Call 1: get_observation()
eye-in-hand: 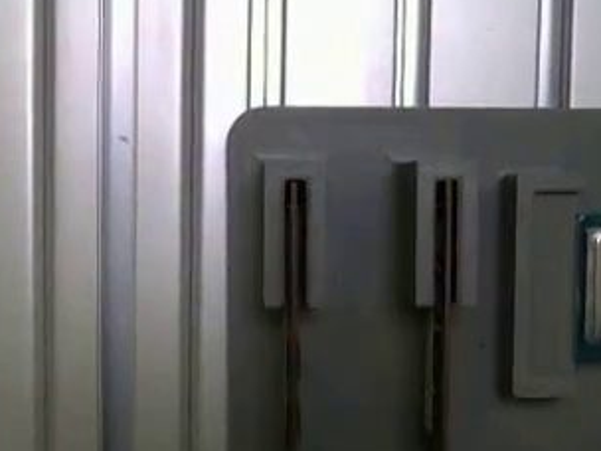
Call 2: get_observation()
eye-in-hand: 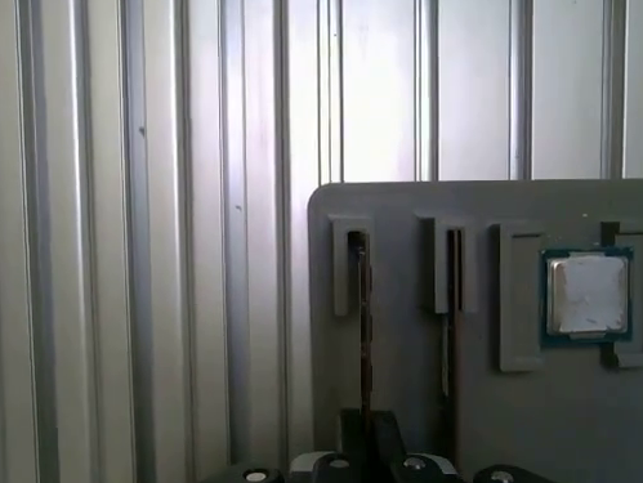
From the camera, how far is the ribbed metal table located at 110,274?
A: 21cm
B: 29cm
A
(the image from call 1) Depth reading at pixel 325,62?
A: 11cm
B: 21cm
B
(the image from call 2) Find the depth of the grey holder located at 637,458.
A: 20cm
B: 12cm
A
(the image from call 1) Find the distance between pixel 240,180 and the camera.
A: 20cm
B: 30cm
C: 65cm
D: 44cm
A
